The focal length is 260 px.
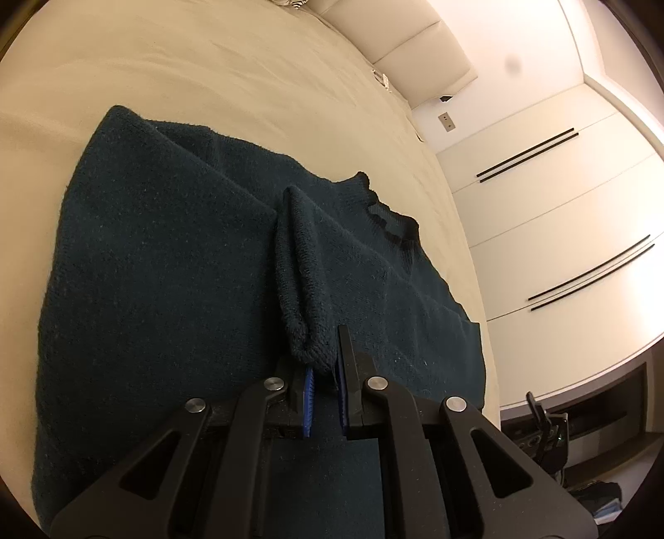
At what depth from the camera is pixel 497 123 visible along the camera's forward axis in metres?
1.684

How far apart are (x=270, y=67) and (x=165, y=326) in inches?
12.86

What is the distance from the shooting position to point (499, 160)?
1.634 metres

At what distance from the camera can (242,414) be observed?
2.53 inches

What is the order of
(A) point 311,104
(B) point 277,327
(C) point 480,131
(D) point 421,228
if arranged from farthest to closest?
1. (C) point 480,131
2. (D) point 421,228
3. (A) point 311,104
4. (B) point 277,327

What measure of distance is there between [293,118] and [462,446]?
0.287 metres

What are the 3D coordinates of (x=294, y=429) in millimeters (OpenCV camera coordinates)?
(-10, 50, 67)

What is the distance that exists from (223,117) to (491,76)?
2.294 metres

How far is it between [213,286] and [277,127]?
16.5cm

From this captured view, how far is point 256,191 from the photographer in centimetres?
15.5

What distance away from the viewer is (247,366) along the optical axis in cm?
11.3

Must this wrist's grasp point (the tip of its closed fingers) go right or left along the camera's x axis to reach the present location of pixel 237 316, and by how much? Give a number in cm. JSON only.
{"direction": "left", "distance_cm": 4.5}

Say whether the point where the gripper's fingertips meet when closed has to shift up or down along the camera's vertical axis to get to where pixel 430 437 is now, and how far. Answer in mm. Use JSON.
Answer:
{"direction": "down", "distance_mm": 20}

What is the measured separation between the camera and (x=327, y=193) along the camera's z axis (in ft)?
0.733

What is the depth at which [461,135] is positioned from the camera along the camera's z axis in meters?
1.903

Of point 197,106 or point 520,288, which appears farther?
point 520,288

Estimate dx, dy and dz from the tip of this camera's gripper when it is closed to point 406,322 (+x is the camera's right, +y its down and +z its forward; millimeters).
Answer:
(71, 16, 93)

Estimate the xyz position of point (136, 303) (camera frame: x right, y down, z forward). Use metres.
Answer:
(-0.080, 0.015, 0.086)

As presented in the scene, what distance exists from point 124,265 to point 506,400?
1733 millimetres

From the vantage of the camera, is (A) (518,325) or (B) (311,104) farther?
(A) (518,325)

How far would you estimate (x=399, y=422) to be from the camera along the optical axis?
61mm

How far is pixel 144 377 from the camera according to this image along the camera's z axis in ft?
0.256

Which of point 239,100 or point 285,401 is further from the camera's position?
point 239,100

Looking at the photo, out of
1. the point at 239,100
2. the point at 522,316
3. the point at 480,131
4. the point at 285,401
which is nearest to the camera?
the point at 285,401

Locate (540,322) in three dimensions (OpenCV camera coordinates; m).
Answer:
(1.275, 0.331, 1.129)

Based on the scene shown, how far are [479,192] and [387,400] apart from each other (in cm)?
211.2

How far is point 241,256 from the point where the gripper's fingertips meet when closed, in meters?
0.062
